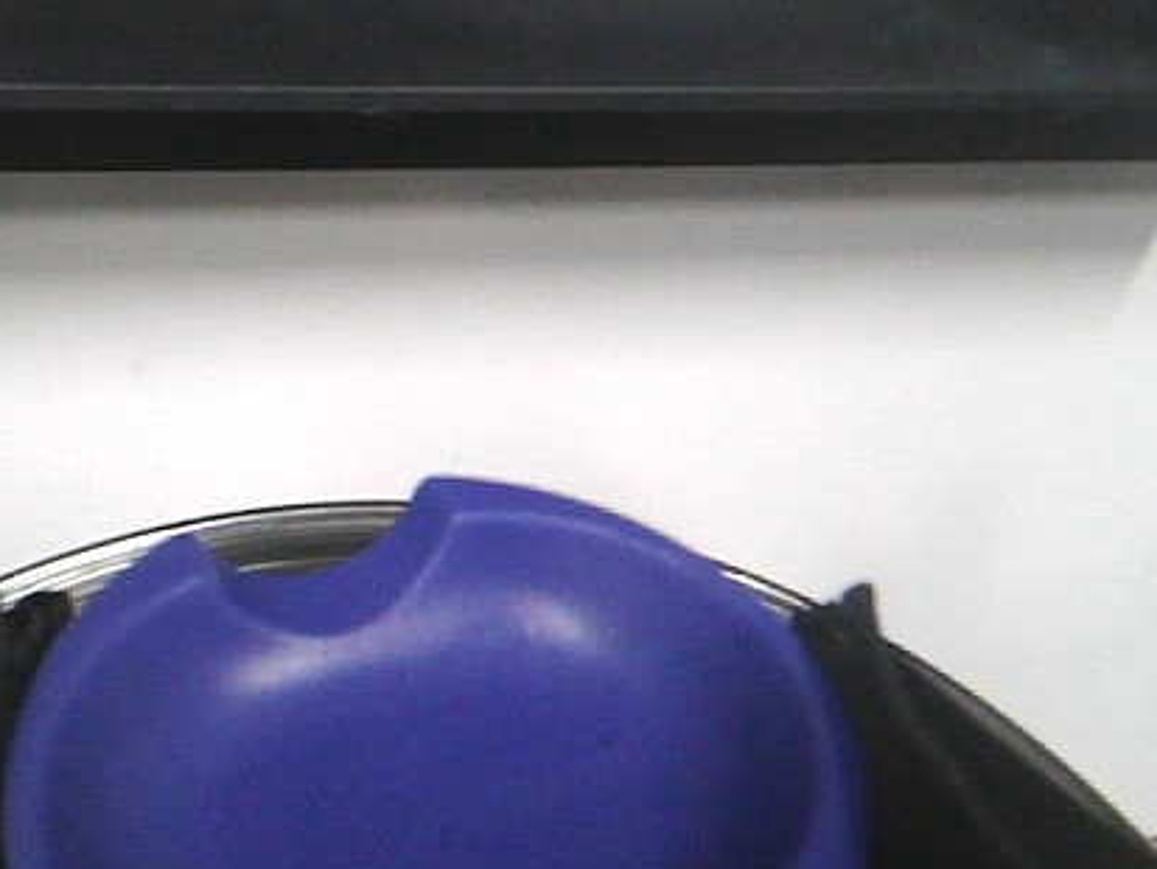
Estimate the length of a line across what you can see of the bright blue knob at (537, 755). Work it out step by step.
Actual span ≈ 5.5 cm
Edge pixels: (12, 755), (855, 755)
Span in pixels = 855 - 12 = 843 px
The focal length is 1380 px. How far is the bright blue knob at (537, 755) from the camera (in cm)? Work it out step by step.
Distance = focal length * actual span / span in pixels = 1380 * 5.5 / 843 = 9.0 cm
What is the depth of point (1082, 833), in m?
0.075
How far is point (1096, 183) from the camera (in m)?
0.494
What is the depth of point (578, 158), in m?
0.381
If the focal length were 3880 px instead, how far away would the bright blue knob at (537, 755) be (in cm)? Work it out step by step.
Distance = focal length * actual span / span in pixels = 3880 * 5.5 / 843 = 25.3 cm
